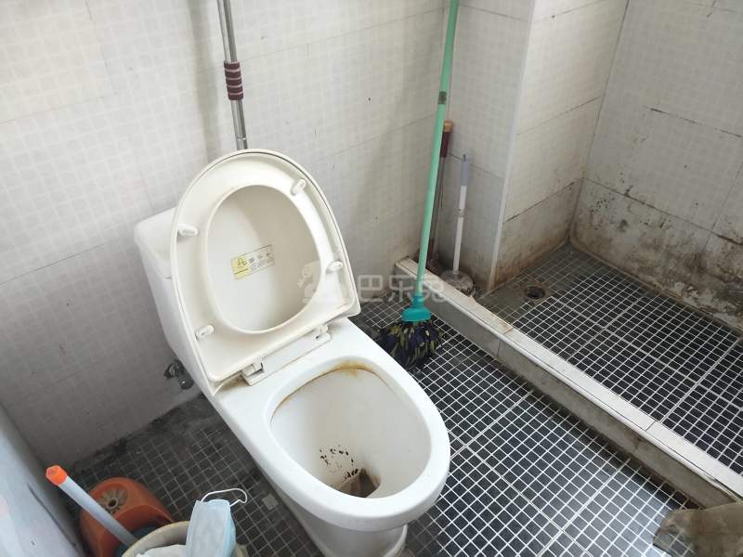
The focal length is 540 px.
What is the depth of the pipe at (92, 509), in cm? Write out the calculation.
Endpoints: (48, 467), (131, 545)
Physical size ≈ 22.3 cm
Apparent size = sqrt((131 - 48)^2 + (545 - 467)^2) = 114 px
Distance = focal length * physical size / apparent size = 540 * 22.3 / 114 = 105.6 cm
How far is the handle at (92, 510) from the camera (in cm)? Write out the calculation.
Endpoints: (48, 467), (133, 543)
Physical size ≈ 22.3 cm
Apparent size = sqrt((133 - 48)^2 + (543 - 467)^2) = 114 px
Distance = focal length * physical size / apparent size = 540 * 22.3 / 114 = 105.6 cm
